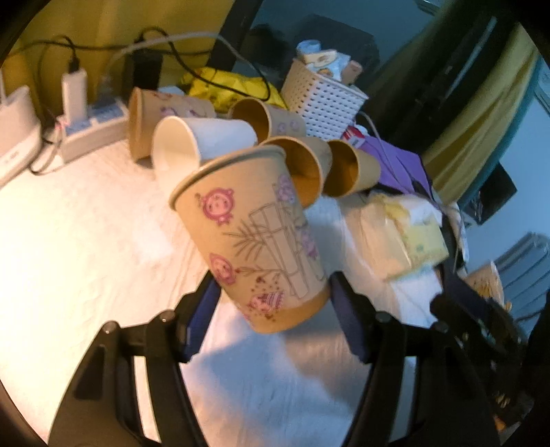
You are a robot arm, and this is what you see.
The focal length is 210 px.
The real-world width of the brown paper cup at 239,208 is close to 5 cm.
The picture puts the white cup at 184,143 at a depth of 13 cm.
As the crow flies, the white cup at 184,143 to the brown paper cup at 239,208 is 9 cm.
